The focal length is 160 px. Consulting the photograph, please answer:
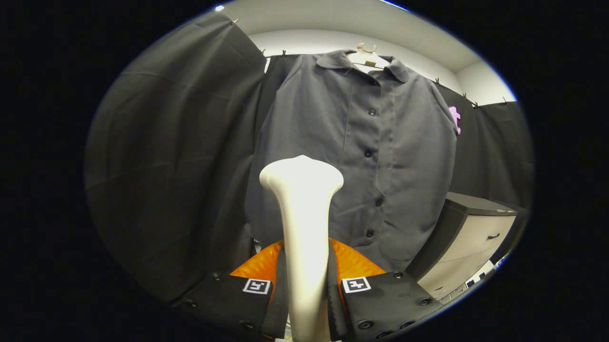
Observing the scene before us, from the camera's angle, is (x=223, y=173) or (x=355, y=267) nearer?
(x=355, y=267)

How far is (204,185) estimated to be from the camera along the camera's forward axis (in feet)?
2.277

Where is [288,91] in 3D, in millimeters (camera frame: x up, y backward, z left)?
(219, -296, 46)

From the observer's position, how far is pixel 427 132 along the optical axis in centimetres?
27.3

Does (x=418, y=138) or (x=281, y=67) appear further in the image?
(x=281, y=67)

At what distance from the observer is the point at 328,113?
0.974 ft

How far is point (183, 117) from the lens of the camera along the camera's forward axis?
456 mm

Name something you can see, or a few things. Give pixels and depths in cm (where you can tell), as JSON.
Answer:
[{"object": "pale hanger", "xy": [366, 57]}, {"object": "grey button-up shirt", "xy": [361, 156], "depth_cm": 29.2}, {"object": "white garment steamer", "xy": [302, 209], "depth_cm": 12.3}]

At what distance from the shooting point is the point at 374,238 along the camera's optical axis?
291 mm

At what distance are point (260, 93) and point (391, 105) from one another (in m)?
1.136

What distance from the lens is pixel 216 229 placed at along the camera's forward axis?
81.4cm

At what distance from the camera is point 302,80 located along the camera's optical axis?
12.04 inches

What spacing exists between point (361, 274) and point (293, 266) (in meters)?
0.049

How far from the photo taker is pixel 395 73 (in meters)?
0.260

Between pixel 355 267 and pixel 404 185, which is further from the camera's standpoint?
pixel 404 185

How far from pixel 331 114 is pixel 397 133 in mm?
148

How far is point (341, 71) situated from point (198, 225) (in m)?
0.990

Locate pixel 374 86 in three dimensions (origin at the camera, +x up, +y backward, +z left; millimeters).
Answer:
(240, -278, -151)
